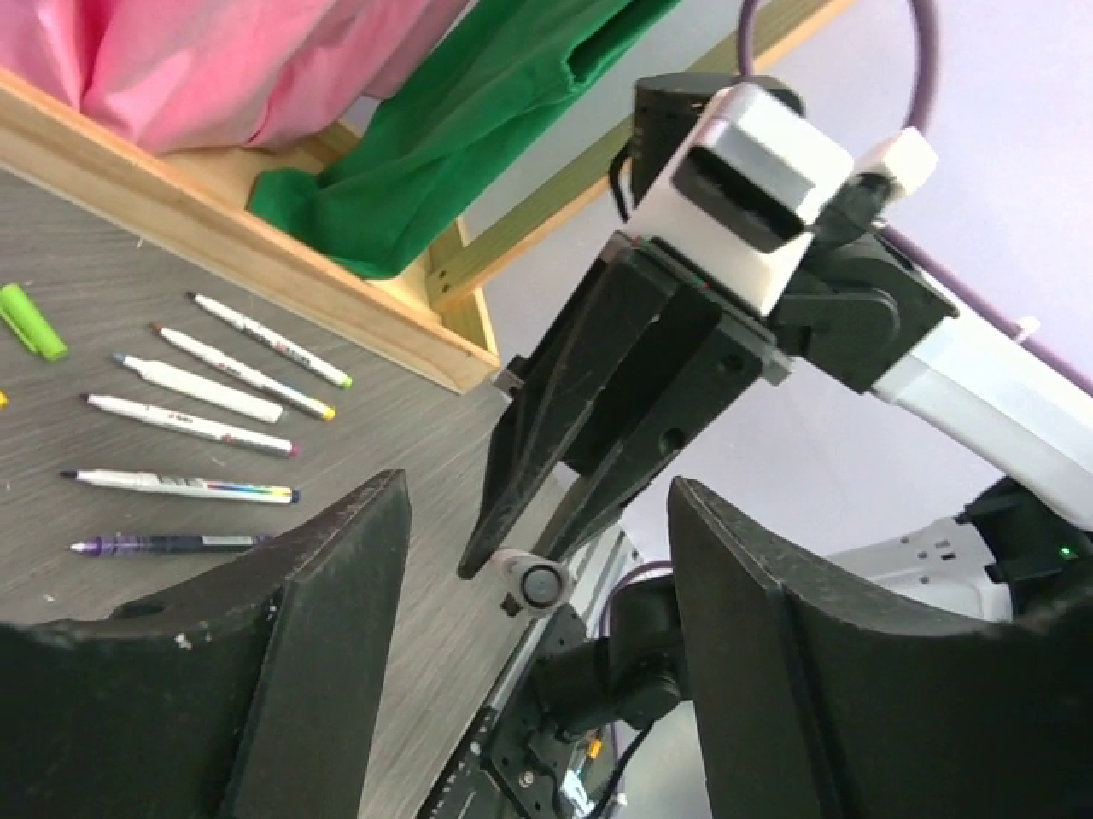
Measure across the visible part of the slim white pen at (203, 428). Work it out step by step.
Actual size ~ 12.9 cm
Opposite edges: (82, 397), (297, 452)
Apparent size = sqrt((297 - 82)**2 + (452 - 397)**2) = 222 px
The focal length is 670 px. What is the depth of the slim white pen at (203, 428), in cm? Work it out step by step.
Depth = focal length * actual size / apparent size = 670 * 12.9 / 222 = 38.9 cm
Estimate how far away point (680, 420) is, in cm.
22.8
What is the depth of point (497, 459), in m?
0.264
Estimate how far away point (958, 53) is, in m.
0.582
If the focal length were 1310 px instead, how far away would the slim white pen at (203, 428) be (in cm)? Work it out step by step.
Depth = focal length * actual size / apparent size = 1310 * 12.9 / 222 = 76.1 cm
